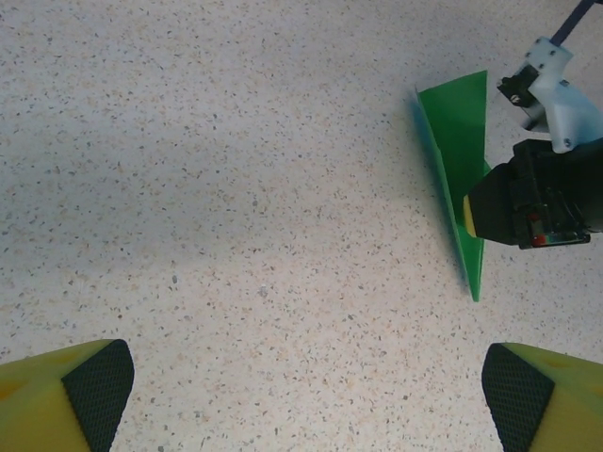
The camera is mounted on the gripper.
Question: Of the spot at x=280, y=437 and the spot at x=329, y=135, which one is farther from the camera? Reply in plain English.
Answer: The spot at x=329, y=135 is further away.

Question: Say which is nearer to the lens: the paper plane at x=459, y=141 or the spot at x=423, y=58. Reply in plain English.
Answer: Looks like the paper plane at x=459, y=141.

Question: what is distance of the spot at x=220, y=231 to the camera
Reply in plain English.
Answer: Close to 0.280 metres.

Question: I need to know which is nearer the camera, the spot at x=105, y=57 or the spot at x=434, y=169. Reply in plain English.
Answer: The spot at x=105, y=57.

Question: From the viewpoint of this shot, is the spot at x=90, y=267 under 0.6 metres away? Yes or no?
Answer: Yes

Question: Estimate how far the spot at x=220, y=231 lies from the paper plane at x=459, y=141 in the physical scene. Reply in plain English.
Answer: Straight line: 0.244 metres.

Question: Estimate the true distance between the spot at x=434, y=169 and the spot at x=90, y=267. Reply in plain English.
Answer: I get 0.315 metres.

